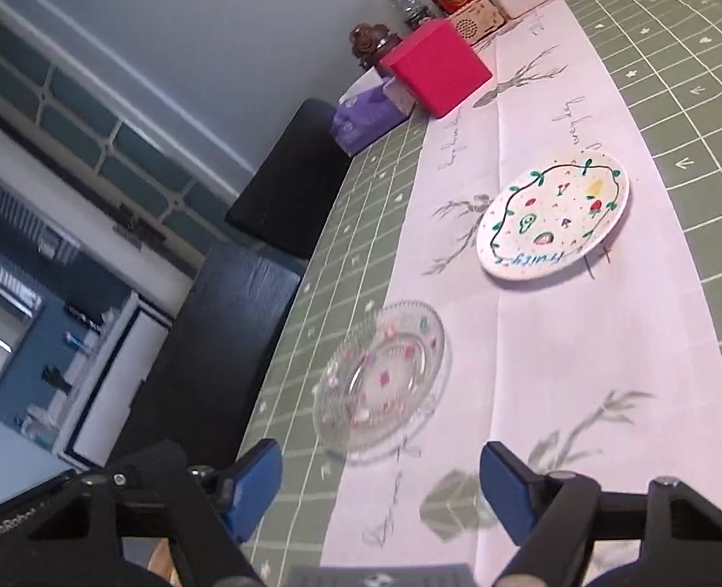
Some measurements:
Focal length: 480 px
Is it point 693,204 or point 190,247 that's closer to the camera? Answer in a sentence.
Between point 693,204 and point 190,247, the one that comes first in depth is point 693,204.
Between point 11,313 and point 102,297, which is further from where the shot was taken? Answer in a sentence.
Of point 102,297 and point 11,313, the one farther from the camera is point 11,313.
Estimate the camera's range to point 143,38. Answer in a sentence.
In this image, the depth of point 143,38 is roughly 1.10 m.
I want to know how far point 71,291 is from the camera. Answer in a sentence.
The photo places point 71,291 at a depth of 2.09 m.
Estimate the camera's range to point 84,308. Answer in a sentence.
The distance from the camera to point 84,308 is 2.17 m.
